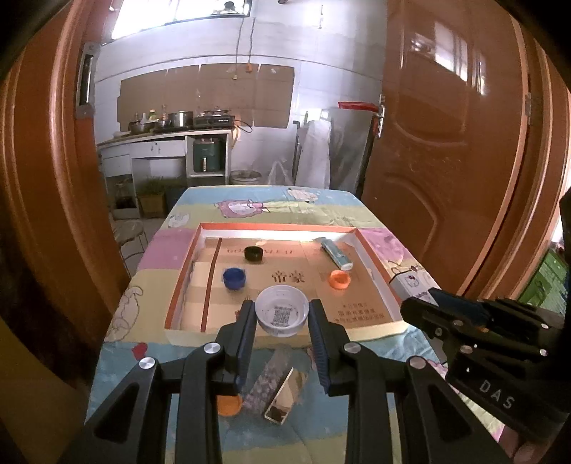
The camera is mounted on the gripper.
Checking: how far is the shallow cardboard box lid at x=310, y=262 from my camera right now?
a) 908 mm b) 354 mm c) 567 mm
b)
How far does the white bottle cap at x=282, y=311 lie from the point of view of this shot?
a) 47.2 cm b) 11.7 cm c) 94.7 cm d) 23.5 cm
b)
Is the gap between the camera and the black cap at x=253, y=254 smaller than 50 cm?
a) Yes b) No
a)
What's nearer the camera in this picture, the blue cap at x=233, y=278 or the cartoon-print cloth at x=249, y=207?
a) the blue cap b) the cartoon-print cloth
a)
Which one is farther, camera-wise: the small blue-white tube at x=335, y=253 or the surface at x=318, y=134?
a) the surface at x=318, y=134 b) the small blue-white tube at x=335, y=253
a)
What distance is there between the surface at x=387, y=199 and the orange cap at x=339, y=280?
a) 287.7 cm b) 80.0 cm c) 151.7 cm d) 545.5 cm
b)
